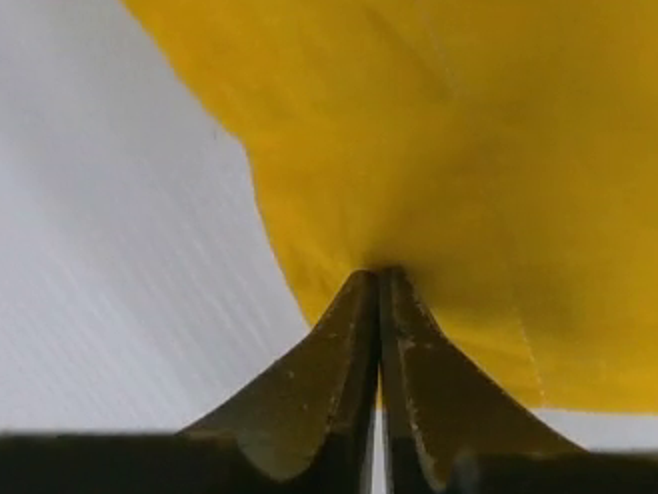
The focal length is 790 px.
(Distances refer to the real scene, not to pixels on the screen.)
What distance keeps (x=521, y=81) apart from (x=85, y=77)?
8.1cm

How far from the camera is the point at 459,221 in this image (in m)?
0.130

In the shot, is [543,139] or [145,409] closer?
[543,139]

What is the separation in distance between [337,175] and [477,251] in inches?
1.06

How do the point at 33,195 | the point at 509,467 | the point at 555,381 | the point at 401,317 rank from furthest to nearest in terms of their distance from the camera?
1. the point at 33,195
2. the point at 555,381
3. the point at 401,317
4. the point at 509,467

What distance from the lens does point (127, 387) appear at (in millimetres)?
196

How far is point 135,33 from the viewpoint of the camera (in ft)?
0.450

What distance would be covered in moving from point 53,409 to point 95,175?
82 millimetres

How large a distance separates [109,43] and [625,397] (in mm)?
112

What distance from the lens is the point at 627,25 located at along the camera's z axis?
103mm

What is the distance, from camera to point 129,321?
18.2 centimetres

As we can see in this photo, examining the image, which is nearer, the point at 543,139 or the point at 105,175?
the point at 543,139

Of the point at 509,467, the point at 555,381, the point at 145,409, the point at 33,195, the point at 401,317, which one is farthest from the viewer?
the point at 145,409

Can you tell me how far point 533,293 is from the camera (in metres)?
0.133

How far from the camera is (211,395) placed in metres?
0.186

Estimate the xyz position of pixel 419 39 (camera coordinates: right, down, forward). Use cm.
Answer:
(1.3, -3.1, 11.5)

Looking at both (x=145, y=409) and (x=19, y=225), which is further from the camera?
(x=145, y=409)

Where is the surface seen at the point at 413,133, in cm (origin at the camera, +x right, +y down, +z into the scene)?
(1.3, -1.8, 12.3)

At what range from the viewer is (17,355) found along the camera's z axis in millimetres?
207

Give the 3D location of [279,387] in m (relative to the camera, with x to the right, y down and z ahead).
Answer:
(-0.005, 0.016, 0.091)

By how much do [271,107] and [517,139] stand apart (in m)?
0.042

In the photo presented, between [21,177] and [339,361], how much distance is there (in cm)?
10.1

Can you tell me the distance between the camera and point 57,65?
0.486ft
